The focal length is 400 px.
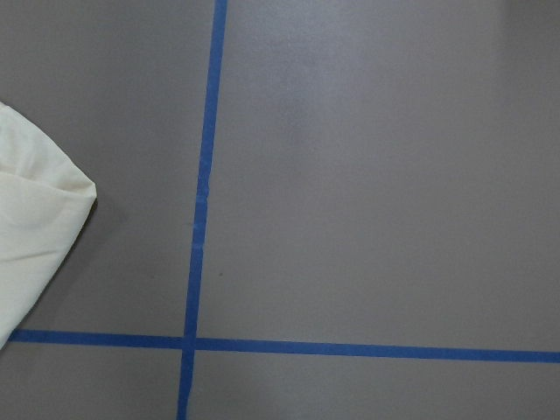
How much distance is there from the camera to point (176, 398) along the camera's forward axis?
32.3 centimetres

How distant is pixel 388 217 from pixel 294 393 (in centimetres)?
16.6

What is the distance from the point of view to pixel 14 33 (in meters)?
0.32

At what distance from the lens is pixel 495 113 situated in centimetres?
35.8

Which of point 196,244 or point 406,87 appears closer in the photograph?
point 196,244

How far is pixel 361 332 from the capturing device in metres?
0.34

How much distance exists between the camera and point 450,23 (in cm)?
35.5

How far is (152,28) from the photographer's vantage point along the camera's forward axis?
0.33 m

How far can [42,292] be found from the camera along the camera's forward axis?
314 millimetres

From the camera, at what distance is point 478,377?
351mm

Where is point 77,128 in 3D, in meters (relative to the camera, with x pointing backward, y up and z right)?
(-0.320, 0.064, -0.161)

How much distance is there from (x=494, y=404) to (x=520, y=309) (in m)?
0.09

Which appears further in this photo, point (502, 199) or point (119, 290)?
point (502, 199)

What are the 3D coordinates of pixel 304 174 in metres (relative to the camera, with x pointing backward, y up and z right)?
(-0.338, 0.029, 0.019)

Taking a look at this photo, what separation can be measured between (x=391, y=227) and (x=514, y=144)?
135 millimetres

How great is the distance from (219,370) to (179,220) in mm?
125

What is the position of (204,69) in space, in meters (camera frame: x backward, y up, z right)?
(-0.332, 0.114, -0.063)

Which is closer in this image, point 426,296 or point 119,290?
point 119,290

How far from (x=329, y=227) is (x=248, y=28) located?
17.9 cm

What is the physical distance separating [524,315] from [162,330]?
31.2cm

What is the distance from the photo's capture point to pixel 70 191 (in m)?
0.31
